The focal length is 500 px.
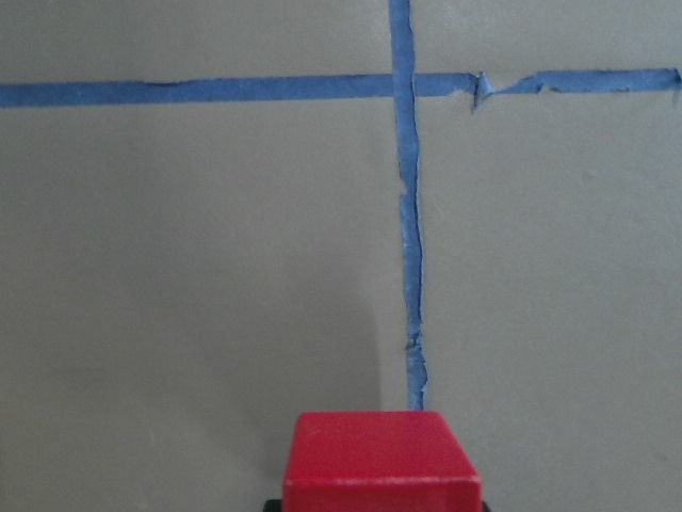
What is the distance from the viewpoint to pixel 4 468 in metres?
0.199

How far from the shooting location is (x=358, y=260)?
0.211 metres

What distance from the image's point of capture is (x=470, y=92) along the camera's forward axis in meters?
0.216

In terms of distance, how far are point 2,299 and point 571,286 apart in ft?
0.785

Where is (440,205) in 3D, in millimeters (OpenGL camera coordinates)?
(43, 23, -214)

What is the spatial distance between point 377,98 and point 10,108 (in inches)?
6.02

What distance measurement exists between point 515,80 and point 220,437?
0.198m

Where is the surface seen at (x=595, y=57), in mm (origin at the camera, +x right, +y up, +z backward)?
(113, 90, -220)

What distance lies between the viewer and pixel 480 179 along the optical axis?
0.706 feet

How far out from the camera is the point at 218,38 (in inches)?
8.27

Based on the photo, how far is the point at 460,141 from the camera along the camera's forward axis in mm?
215

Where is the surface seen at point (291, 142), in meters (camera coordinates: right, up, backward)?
(-0.021, 0.049, -0.211)

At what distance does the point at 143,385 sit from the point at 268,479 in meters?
0.064

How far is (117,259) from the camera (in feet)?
0.671

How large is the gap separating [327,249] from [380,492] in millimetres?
104

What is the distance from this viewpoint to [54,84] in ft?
0.673

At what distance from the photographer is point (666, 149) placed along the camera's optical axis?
0.221 m

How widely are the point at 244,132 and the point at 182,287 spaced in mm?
70
